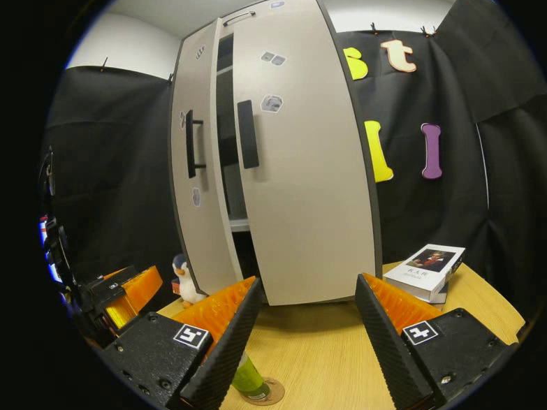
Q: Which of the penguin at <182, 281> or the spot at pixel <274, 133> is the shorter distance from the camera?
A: The spot at pixel <274, 133>.
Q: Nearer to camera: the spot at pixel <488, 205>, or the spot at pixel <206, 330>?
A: The spot at pixel <206, 330>.
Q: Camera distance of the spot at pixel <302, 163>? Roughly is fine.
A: 36 centimetres.
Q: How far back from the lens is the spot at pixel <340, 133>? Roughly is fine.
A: 35 centimetres.
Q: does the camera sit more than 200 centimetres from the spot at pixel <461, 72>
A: Nope.
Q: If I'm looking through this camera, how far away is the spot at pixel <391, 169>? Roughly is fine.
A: 78 centimetres.
